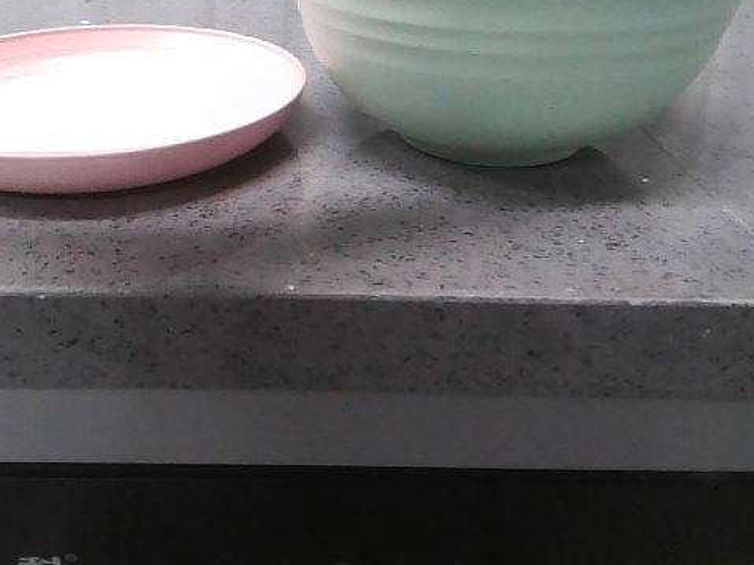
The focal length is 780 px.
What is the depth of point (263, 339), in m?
0.259
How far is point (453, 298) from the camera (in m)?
0.250
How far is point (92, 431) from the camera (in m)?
0.298
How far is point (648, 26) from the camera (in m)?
0.268
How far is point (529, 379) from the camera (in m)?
0.263
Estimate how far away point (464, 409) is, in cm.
29.3
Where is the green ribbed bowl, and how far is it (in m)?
(480, 32), 0.267 m
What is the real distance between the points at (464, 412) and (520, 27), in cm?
14.3
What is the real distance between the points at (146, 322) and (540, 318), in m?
0.129
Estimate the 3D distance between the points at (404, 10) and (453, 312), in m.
0.107
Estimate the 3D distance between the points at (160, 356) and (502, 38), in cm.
15.9
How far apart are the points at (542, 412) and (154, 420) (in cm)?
14.7
